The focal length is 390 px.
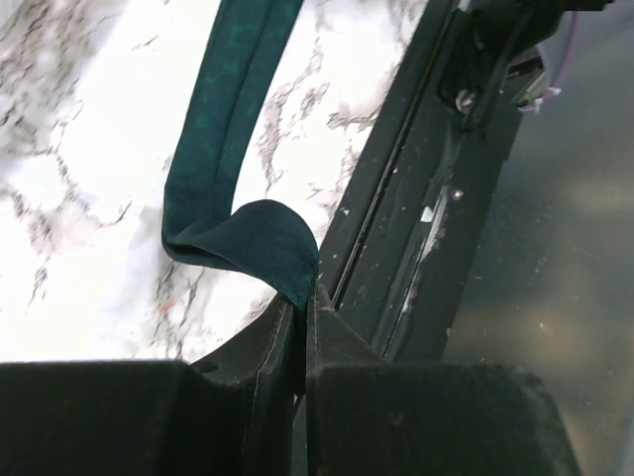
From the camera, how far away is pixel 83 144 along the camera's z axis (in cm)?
26.4

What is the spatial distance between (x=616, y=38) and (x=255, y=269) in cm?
65.6

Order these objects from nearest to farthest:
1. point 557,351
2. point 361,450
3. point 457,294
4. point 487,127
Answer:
point 361,450, point 457,294, point 487,127, point 557,351

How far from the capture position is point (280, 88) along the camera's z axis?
1.072ft

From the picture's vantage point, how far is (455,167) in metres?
0.400

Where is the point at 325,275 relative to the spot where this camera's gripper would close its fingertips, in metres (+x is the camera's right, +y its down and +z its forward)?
(0.011, 0.009, 0.189)

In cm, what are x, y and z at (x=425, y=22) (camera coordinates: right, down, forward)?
(10.9, -22.7, 39.7)

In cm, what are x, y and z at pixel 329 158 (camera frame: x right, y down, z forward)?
(0.9, -7.5, 34.3)

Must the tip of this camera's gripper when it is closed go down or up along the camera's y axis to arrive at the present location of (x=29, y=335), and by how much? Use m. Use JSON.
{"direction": "down", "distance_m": 0.041}

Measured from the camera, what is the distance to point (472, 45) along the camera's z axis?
40.9cm

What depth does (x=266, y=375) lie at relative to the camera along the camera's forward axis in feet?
0.213

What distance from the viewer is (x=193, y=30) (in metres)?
0.299

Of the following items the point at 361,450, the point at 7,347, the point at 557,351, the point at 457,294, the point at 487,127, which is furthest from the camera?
the point at 557,351

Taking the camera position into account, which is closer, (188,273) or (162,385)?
(162,385)

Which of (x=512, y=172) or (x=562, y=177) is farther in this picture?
(x=562, y=177)

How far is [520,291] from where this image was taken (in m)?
0.430

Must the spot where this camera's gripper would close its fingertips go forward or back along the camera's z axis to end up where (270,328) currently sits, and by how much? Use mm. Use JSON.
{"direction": "back", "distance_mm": 52}

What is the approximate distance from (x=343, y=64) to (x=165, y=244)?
0.223m

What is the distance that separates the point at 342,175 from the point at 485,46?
0.218 meters

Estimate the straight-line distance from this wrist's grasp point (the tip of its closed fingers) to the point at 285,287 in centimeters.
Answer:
1.7

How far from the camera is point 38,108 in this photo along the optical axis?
25.4 cm

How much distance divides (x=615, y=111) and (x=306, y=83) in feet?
1.502

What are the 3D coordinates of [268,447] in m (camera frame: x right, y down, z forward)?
(-0.008, 0.034, 0.064)

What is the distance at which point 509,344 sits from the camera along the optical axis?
41.9 cm

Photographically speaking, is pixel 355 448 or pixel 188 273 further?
pixel 188 273

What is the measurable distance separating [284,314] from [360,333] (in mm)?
253

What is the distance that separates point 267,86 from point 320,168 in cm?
8.0
